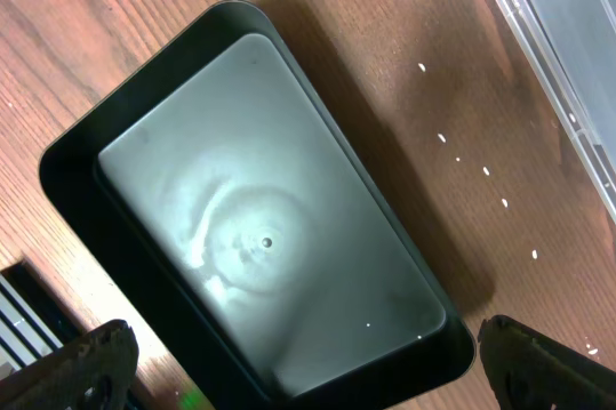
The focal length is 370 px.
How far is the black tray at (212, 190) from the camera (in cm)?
26.0
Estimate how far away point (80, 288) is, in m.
0.31
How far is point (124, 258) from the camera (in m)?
0.27
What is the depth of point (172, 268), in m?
0.29
